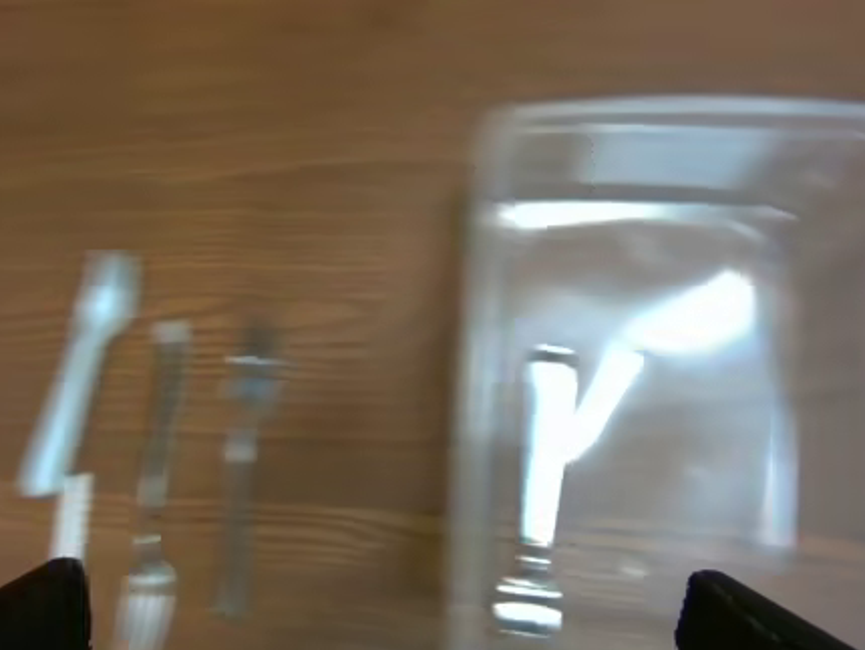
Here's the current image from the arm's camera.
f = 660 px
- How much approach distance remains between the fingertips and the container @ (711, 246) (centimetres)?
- 29.1 centimetres more.
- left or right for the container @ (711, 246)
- right
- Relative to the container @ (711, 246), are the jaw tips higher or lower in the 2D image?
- In the 2D image, the jaw tips appear lower than the container @ (711, 246).
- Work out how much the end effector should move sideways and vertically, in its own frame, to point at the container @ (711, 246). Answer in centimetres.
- Move the gripper 18.3 centimetres right and 3.2 centimetres down.
